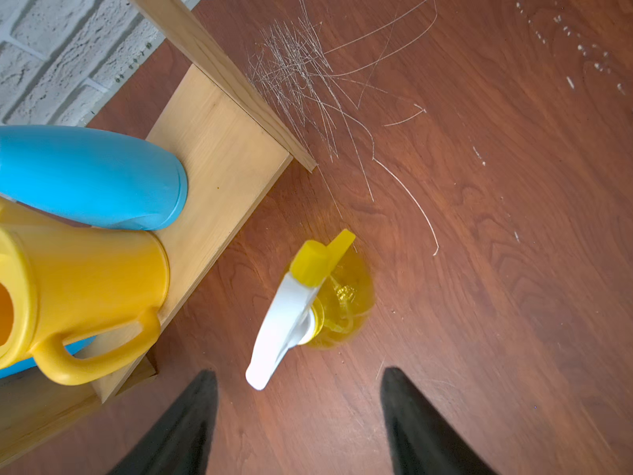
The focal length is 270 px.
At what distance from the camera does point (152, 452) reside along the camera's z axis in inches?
2.31

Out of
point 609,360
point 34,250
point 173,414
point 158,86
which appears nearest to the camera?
point 173,414

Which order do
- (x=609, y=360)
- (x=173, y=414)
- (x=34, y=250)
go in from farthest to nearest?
1. (x=609, y=360)
2. (x=34, y=250)
3. (x=173, y=414)

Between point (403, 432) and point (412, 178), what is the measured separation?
0.25 meters

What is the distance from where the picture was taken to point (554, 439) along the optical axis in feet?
0.85

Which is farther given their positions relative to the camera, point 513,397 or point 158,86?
point 158,86

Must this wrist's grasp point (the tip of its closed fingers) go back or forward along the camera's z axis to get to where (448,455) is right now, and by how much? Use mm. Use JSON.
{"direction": "back", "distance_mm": 35}

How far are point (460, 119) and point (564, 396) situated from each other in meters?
0.26

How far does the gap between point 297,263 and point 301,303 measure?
1.7 centimetres

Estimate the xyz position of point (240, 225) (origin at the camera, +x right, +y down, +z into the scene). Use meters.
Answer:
(-0.077, -0.011, 0.264)

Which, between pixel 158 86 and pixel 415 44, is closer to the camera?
pixel 415 44

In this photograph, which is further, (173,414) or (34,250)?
(34,250)

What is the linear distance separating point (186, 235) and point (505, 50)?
363mm

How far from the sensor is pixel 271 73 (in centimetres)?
33.3

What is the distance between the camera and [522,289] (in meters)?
0.27

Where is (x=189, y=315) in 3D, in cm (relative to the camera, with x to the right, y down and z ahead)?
(-18.0, 10.2, 36.6)

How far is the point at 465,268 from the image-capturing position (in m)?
0.28

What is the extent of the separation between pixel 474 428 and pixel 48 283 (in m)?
0.38

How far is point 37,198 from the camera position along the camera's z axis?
169 mm

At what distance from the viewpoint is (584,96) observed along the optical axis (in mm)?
253

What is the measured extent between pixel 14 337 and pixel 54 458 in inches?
18.34

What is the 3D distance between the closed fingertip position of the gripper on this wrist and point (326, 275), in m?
0.04

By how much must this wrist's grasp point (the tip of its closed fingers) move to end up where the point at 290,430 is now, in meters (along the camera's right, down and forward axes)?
(-0.027, 0.169, 0.228)

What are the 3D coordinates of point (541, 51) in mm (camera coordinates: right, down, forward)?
(211, -163, 261)

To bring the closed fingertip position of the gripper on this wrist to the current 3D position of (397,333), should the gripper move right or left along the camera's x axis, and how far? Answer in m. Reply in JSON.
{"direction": "right", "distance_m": 0.090}

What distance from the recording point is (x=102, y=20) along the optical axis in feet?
1.12

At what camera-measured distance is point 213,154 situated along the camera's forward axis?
266 millimetres
